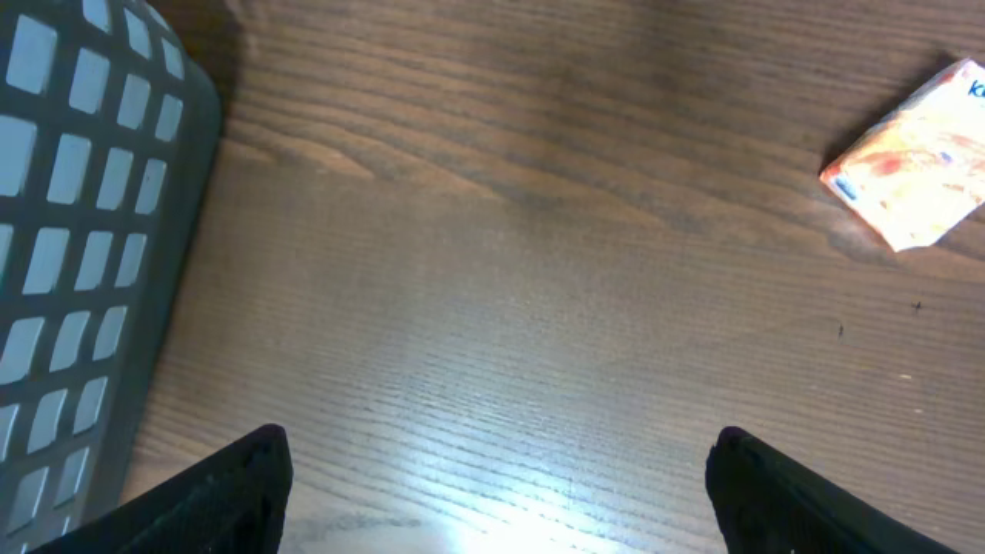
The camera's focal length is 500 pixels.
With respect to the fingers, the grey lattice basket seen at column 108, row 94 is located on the left.
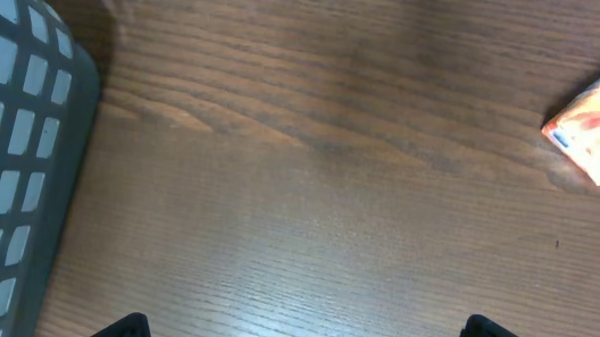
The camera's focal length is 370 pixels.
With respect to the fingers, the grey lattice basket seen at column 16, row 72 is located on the left.
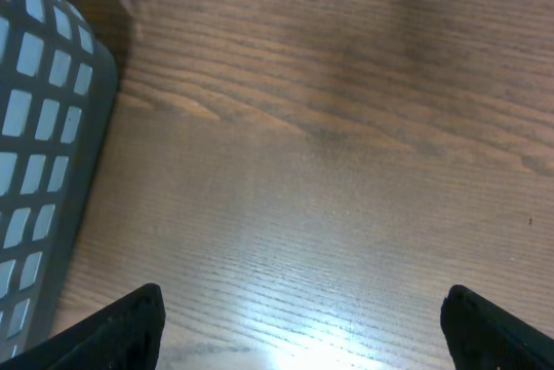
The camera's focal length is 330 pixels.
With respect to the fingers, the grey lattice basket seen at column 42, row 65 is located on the left.
